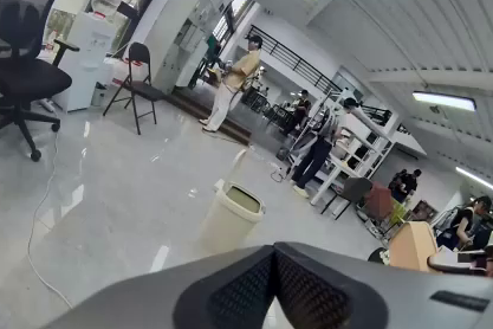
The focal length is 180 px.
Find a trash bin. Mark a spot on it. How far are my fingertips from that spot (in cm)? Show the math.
Where the fingertips would meet: at (278, 240), depth ~ 11.0 cm
Trash bin: at (234, 213), depth ~ 85.7 cm
Ahead = object depth - fingertip depth = 85.7 - 11.0 = 74.7 cm
Right of the fingertips ~ -16.6 cm
Down from the fingertips ~ 22.4 cm
Total distance = sqrt(ahead**2 + right**2 + down**2) = sqrt(74.7**2 + (-16.6)**2 + 22.4**2) = 79.7 cm
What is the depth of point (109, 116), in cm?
144.5
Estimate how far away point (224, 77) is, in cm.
255.0
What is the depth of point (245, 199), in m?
1.01
